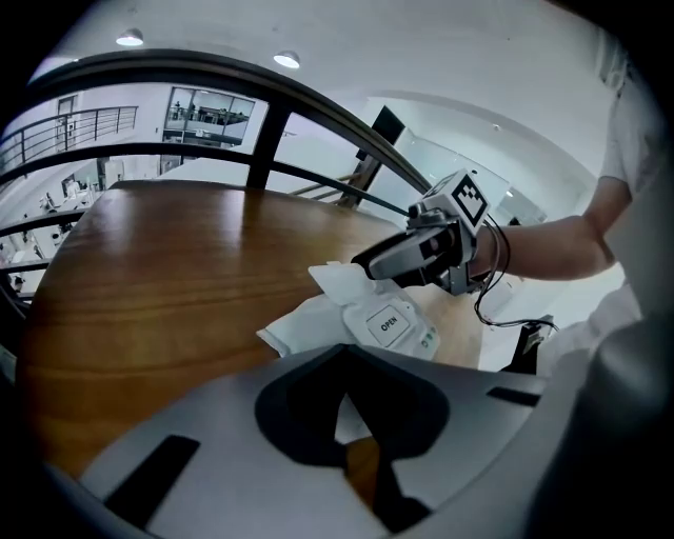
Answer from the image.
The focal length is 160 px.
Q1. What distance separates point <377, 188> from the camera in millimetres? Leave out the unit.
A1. 3782

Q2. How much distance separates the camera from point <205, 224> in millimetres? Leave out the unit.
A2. 189

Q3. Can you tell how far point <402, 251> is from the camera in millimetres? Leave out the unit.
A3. 162

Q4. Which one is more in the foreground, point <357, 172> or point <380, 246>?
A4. point <380, 246>

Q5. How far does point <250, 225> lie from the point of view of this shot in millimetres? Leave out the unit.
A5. 235

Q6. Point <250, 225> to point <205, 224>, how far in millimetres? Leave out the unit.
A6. 68

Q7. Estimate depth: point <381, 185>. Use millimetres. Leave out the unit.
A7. 3704

